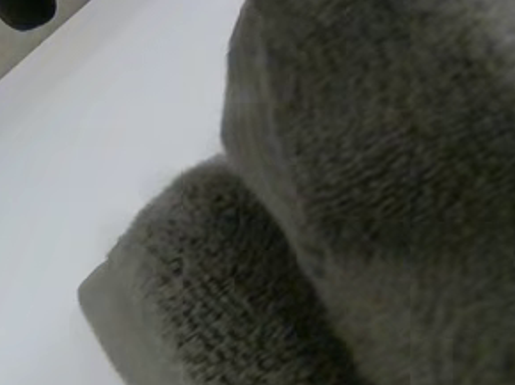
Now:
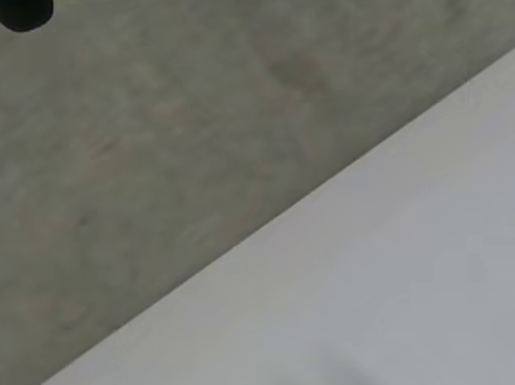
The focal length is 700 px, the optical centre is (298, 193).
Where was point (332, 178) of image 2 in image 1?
out of view
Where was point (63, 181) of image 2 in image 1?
out of view
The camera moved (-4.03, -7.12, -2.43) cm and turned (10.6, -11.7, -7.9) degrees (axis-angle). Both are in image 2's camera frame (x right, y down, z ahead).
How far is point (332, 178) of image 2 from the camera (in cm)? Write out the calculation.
Match in image 1: out of view, so can't triangulate
Depth ≈ 67.5 cm
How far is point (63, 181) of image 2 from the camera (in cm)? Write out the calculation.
Match in image 1: out of view, so can't triangulate
Depth ≈ 60.7 cm
